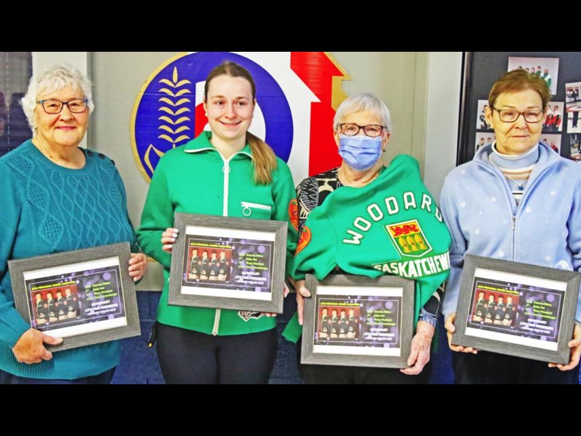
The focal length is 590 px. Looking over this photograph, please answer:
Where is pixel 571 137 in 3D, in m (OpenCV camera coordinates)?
(1.39, -0.39, 2.91)

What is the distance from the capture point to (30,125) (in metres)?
2.65

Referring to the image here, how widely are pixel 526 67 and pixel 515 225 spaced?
2.90 feet

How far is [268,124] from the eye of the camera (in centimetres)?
295

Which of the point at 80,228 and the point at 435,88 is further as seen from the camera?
the point at 435,88

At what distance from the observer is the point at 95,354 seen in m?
2.51

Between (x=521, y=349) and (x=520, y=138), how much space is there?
90 cm

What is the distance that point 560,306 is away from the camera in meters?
2.50

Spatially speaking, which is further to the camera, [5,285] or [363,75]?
[363,75]

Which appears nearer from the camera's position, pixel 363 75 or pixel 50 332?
pixel 50 332

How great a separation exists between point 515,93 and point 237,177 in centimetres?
125

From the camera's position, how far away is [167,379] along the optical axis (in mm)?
2668

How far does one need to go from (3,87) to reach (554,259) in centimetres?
265

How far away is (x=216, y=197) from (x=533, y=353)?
1.52 m

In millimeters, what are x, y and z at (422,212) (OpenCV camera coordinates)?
(571, -22, 2545)

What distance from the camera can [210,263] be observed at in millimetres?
2524

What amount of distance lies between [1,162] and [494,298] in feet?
6.95

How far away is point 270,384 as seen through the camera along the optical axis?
3.04 m

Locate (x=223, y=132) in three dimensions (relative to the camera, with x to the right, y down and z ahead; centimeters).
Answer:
(-29, -37, 255)

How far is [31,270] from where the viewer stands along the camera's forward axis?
2375mm

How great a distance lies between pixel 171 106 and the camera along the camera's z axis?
2.91 metres
